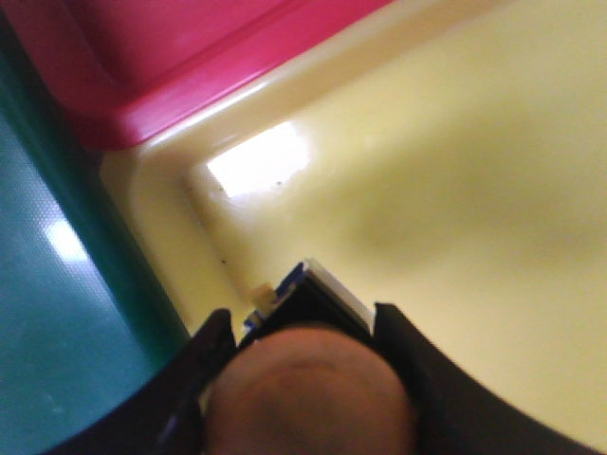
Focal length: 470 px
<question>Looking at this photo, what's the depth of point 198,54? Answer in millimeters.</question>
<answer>Roughly 197 mm</answer>
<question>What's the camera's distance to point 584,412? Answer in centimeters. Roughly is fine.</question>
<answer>Roughly 22 cm</answer>
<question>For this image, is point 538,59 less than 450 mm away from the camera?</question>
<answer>Yes</answer>
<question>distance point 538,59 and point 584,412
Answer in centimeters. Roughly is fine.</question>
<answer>Roughly 16 cm</answer>
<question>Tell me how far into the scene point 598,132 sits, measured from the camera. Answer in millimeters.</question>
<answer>Roughly 193 mm</answer>
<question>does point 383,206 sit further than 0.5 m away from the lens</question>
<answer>No</answer>
